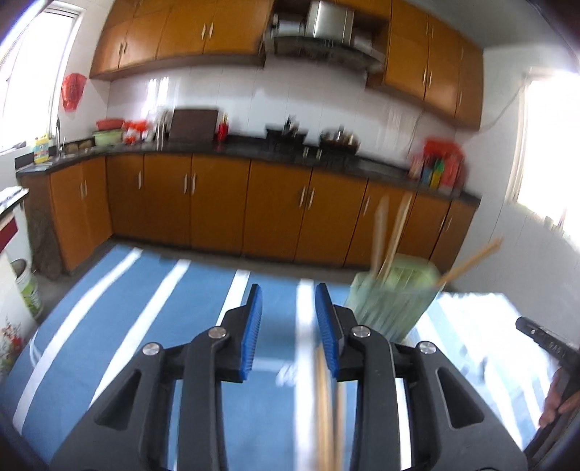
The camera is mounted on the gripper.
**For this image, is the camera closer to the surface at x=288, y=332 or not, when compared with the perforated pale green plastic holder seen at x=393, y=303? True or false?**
false

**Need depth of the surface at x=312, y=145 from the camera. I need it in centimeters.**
about 162.5 centimeters

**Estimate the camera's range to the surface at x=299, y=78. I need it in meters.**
about 1.478 meters

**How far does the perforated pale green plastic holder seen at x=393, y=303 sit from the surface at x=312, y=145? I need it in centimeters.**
about 157.2 centimeters

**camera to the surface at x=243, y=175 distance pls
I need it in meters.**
about 1.282 meters

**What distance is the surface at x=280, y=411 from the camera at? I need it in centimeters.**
about 21.0 centimeters

